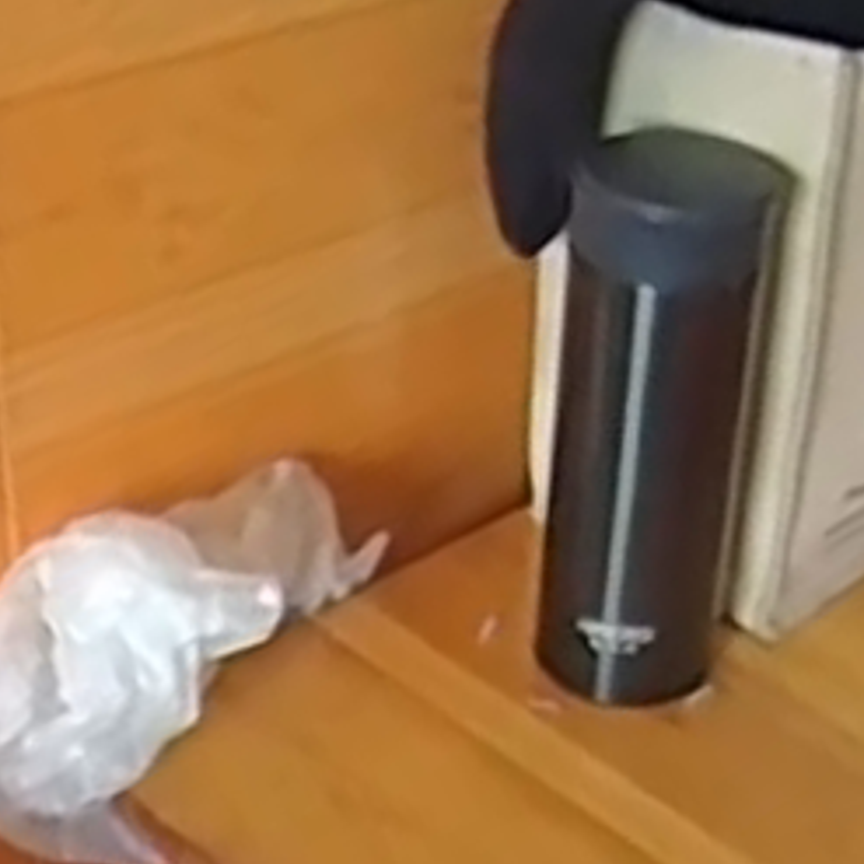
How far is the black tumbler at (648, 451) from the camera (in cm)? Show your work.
Endpoints: (691, 130), (601, 704)
True span ≈ 19.5 cm
Span in the image = √((691 - 601)² + (704 - 130)²) = 581 px
Focal length ≈ 2130 px
Distance = focal length · true span / span in the image = 2130 · 19.5 / 581 = 71.5 cm
